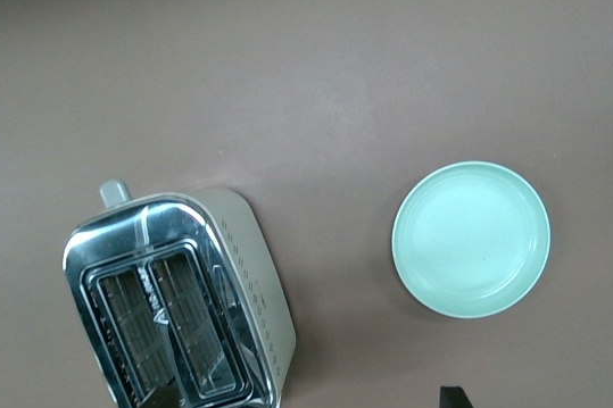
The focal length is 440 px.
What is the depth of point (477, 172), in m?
0.551
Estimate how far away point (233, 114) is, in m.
0.559
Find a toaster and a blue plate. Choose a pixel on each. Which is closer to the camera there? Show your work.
Toaster: pixel (172, 275), depth ~ 41.3 cm
Blue plate: pixel (470, 240), depth ~ 56.9 cm
Compare the depths: 41.3 < 56.9
Closer: toaster
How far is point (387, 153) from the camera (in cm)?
56.2
